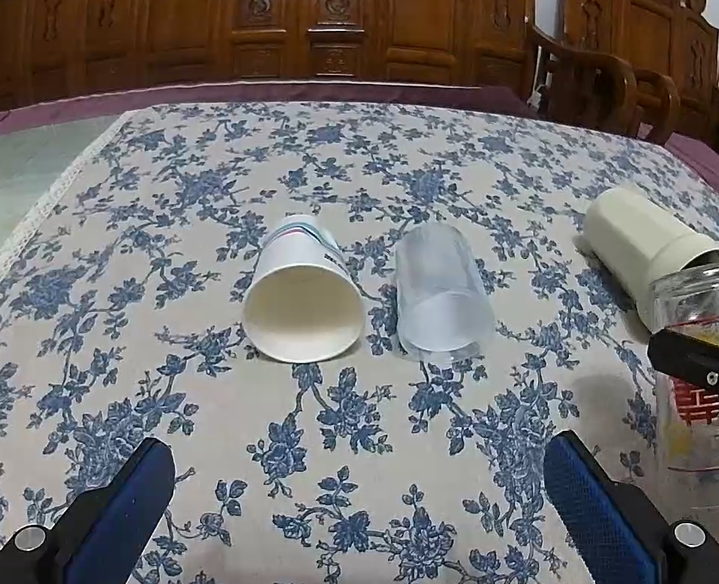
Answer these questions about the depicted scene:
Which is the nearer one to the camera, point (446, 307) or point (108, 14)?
point (446, 307)

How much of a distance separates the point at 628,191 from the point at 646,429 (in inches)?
8.71

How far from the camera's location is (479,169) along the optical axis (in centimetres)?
52.6

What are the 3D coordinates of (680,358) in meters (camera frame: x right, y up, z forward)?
(0.135, -0.027, 0.159)

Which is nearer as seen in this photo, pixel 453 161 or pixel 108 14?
pixel 453 161

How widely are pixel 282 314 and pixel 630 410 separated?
0.235m

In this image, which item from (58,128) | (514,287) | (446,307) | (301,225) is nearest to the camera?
(446,307)

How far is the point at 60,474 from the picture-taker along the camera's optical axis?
20.1 centimetres

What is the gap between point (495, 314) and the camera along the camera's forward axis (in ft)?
1.076

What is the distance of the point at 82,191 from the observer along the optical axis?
1.445 feet

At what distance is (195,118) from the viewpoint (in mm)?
618

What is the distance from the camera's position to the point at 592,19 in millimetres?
1174

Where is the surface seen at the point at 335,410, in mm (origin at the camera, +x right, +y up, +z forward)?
(-13, -67, 254)

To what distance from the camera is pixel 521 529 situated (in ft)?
0.663

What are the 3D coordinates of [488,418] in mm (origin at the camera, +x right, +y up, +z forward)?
(76, -74, 256)

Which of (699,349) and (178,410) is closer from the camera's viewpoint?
(699,349)

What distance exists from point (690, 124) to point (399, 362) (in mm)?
1696

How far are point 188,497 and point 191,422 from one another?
0.154 ft

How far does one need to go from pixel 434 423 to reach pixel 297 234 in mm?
141

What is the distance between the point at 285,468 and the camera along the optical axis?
224 millimetres

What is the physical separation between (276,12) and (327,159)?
3.067 feet

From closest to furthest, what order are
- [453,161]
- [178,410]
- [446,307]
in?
1. [178,410]
2. [446,307]
3. [453,161]

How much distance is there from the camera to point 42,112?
3.474 feet
